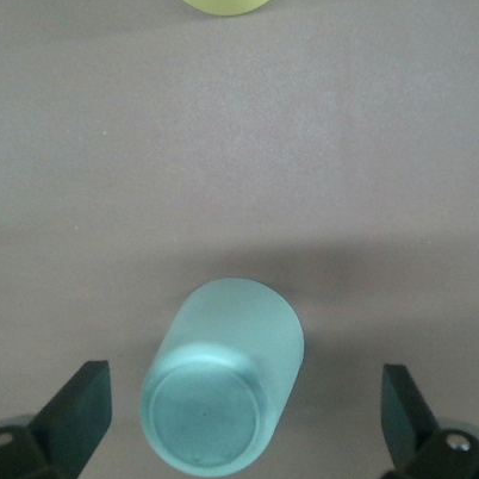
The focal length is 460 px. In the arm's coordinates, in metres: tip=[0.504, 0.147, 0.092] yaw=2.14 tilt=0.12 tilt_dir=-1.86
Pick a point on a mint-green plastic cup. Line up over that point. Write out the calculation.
Mint-green plastic cup: at (223, 372)
Going straight down, the gripper lands at: (254, 365)
Error right in the image ≈ -0.011 m
Error up in the image ≈ -0.001 m
Image right, in the arm's axes = (cos(yaw), sin(yaw)) = (cos(2.14), sin(2.14)) = (-0.539, 0.842)
Image up, in the arm's axes = (-sin(yaw), cos(yaw)) = (-0.842, -0.539)
Move = error right × image right + error up × image up = -0.011 × (-0.539, 0.842) + (-0.001) × (-0.842, -0.539) = (0.007, -0.009) m
New position = tip + move = (0.504, 0.147) + (0.007, -0.009) = (0.511, 0.138) m
Length of the move = √(0.007² + (-0.009)²) = 0.011 m
Already lined up (within 0.02 m)? 0.011 < 0.02, so yes
